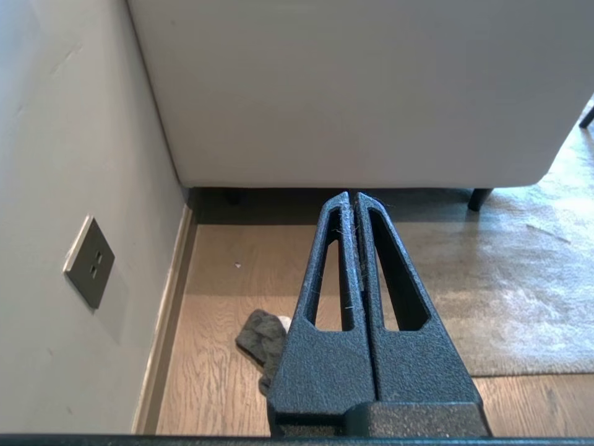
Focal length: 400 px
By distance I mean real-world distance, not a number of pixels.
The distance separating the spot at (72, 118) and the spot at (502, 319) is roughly 87 cm.
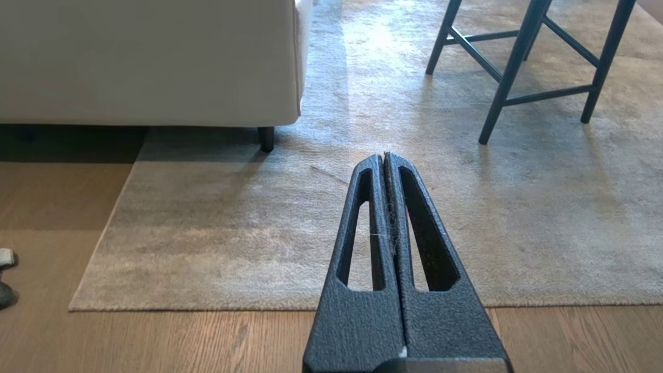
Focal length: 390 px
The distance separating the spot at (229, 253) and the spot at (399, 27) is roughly 114 cm.
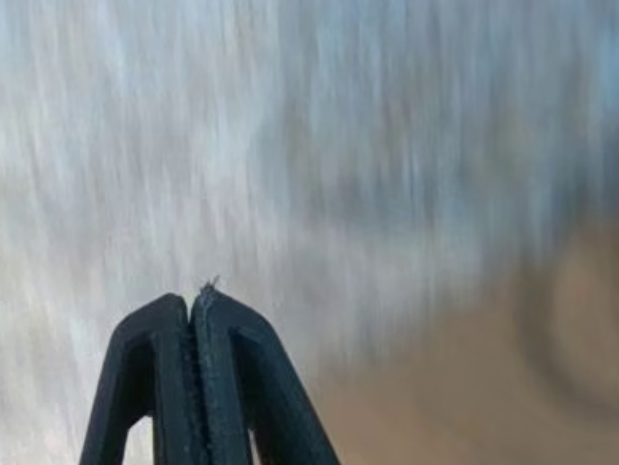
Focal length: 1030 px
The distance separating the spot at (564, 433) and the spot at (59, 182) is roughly 10 cm.
